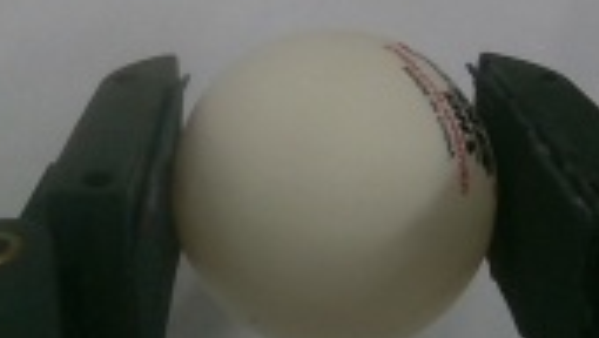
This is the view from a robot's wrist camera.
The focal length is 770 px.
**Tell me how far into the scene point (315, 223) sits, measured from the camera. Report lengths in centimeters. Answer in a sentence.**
Point (315, 223) has a depth from the camera of 7.1cm.

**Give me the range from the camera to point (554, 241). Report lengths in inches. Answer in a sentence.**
Looking through the camera, point (554, 241) is about 3.0in away.

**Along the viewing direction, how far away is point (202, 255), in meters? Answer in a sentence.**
In this image, the depth of point (202, 255) is roughly 0.085m.

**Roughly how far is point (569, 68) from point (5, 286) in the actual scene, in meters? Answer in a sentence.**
Measured in 3D, the distance from point (569, 68) to point (5, 286) is 0.150m.

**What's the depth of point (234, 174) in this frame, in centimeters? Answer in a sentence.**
In camera coordinates, point (234, 174) has a depth of 7.6cm.

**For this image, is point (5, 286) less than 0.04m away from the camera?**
No.

